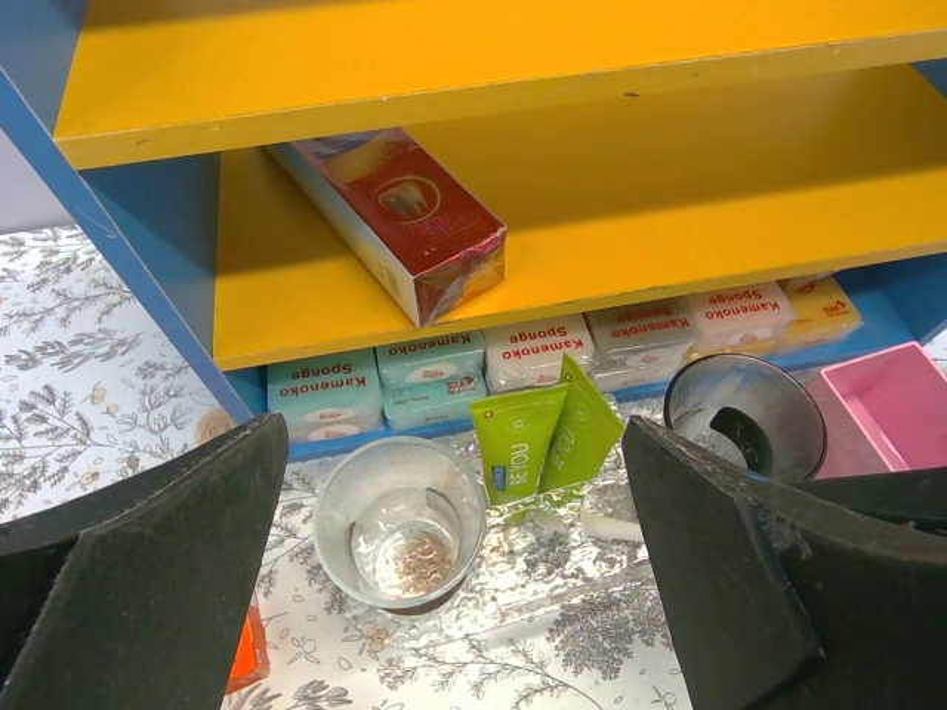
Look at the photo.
remaining TCP advance to the pink bin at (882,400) (centimeters)? Roughly is fine.
Answer: 16
Lateral offset, tool tip to the pink bin (centimeters)? Roughly is fine. Use signs: + is right.
Answer: +30
